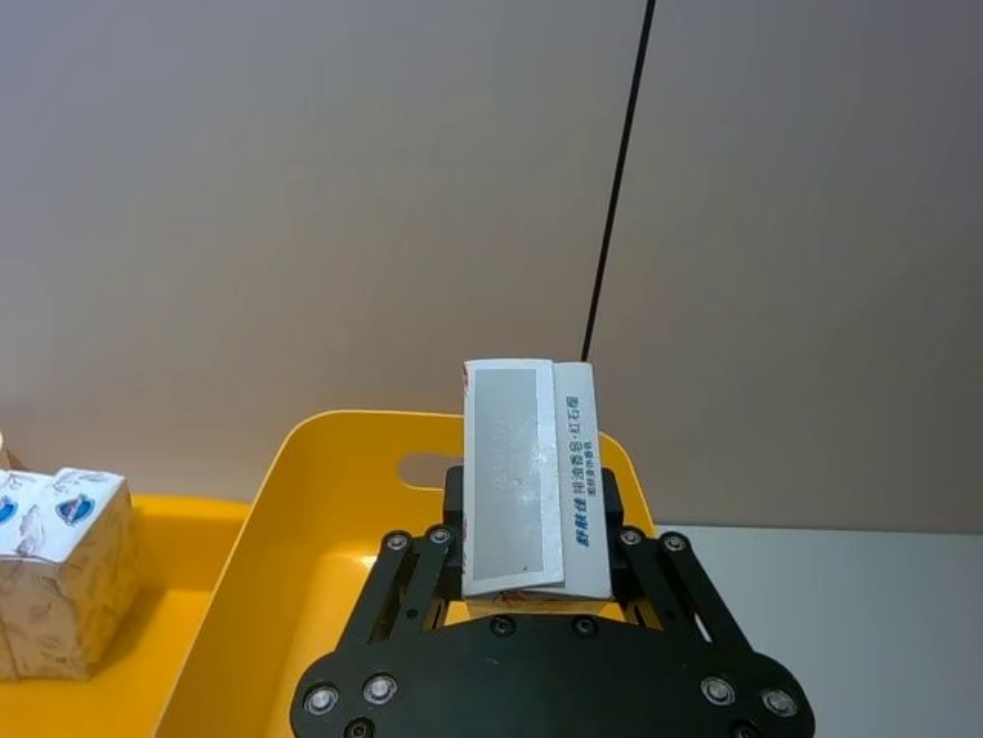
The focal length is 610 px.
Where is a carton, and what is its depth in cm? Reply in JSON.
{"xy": [69, 560], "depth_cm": 28.4}
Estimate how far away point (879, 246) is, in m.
0.351
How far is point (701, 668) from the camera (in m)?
0.113
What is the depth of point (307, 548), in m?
0.386
